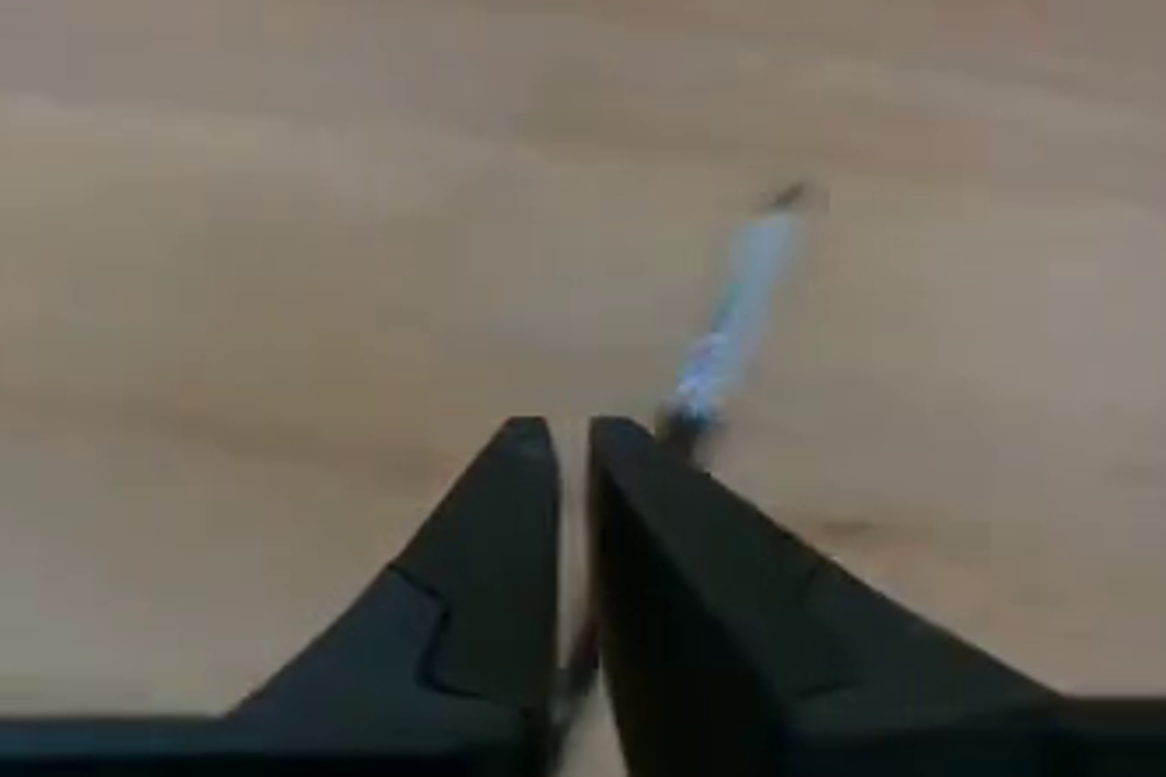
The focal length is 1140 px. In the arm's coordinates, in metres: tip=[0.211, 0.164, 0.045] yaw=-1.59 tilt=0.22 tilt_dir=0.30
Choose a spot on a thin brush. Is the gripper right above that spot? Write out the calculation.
Thin brush: pixel (730, 327)
Spot straight below the gripper: (581, 353)
Error right in the image: about 0.021 m
Error up in the image: about 0.004 m
Image right, in the arm's axes = (cos(yaw), sin(yaw)) = (cos(-1.59), sin(-1.59)) = (-0.019, -1.000)
Image up, in the arm's axes = (-sin(yaw), cos(yaw)) = (1.000, -0.019)
Move = error right * image right + error up * image up = 0.021 * (-0.019, -1.000) + 0.004 * (1.000, -0.019) = (0.004, -0.021) m
Target = tip + move = (0.211, 0.164) + (0.004, -0.021) = (0.215, 0.143) m
Distance to move = sqrt(0.004^2 + (-0.021)^2) = 0.021 m
Lined up (within 0.02 m)? 0.021 >= 0.02, so no
